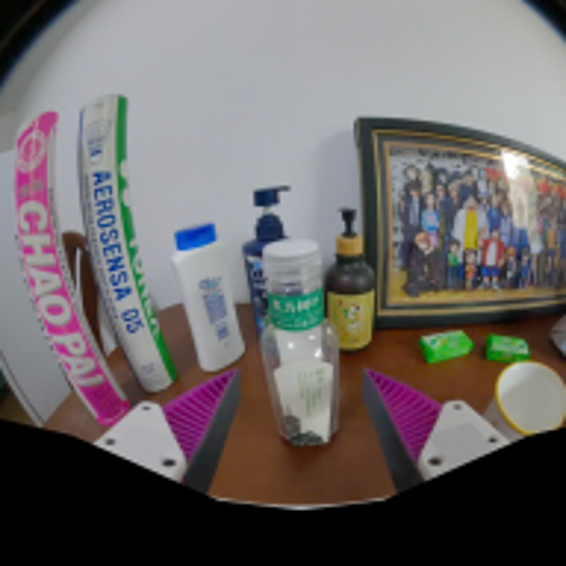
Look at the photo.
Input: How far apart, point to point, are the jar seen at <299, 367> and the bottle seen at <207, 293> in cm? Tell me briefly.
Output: The distance is about 17.8 centimeters.
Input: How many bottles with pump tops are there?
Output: two
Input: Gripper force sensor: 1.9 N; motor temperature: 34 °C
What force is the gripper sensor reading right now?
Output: The gripper force sensor reads 1.9 N.
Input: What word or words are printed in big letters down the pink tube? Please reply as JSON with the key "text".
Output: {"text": "CHAO PAI"}
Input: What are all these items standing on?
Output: a brown wooden table
